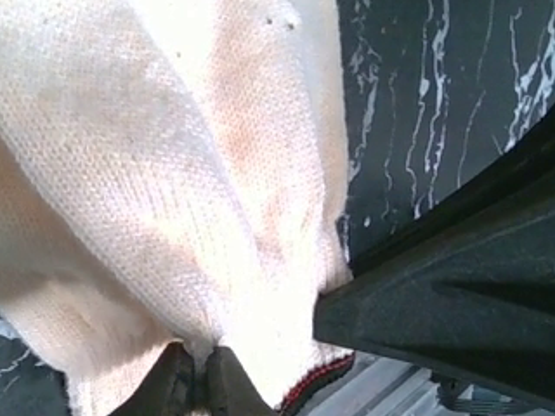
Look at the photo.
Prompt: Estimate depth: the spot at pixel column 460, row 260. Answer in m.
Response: About 0.178 meters

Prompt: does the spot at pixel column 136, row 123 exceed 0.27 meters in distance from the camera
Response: No

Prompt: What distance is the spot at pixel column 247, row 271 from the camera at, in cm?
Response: About 14.8 centimeters

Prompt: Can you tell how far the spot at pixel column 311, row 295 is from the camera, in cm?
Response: About 18.0 centimeters

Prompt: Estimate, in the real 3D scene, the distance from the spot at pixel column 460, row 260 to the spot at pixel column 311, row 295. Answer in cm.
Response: About 3.9 centimeters

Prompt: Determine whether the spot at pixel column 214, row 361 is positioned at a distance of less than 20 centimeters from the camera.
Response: Yes

